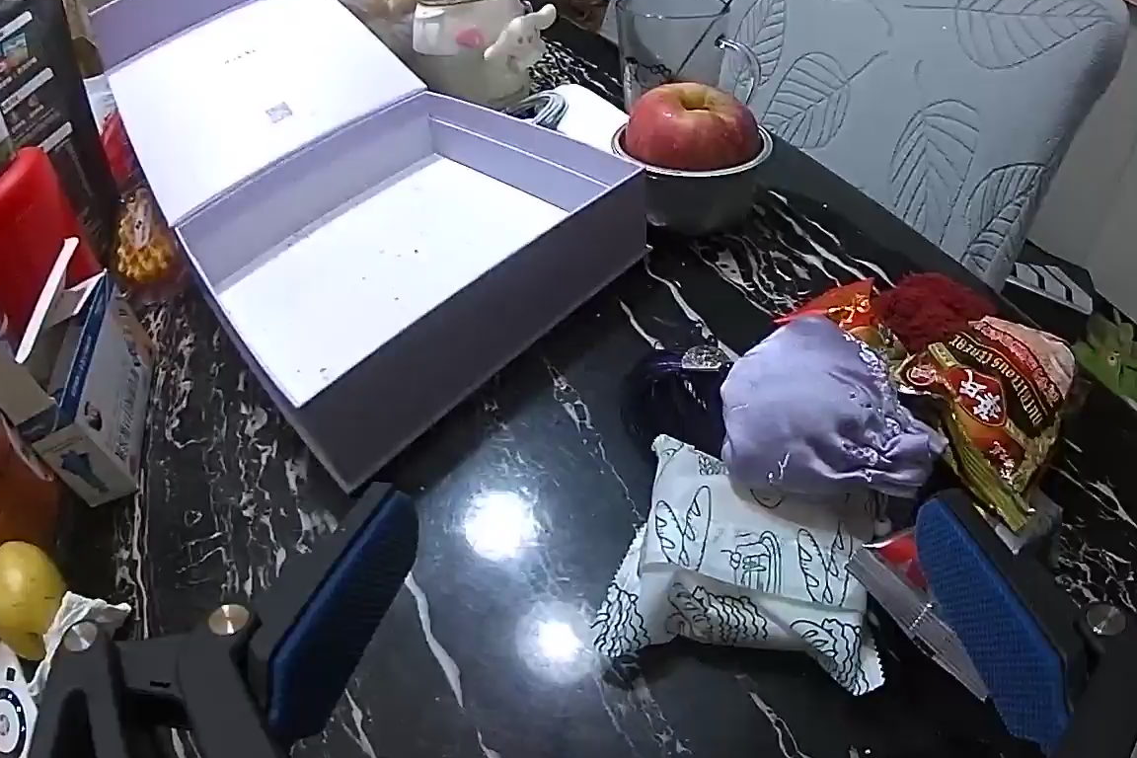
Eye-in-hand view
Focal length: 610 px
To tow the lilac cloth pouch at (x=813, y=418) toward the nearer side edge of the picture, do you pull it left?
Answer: no
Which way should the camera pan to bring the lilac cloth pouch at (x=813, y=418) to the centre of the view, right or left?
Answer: right
